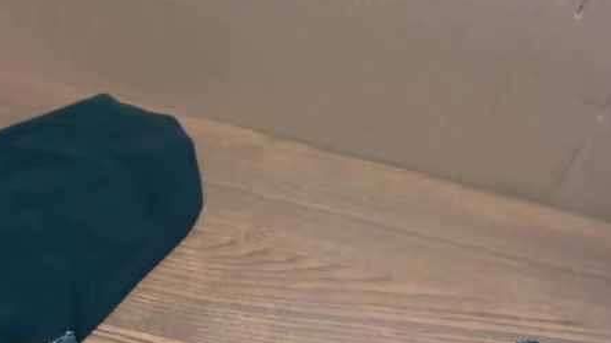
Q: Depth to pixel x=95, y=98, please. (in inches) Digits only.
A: 21.5
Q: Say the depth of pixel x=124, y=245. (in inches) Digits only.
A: 13.5
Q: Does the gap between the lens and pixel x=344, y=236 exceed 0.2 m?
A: yes
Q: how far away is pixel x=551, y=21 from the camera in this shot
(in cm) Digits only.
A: 54.5
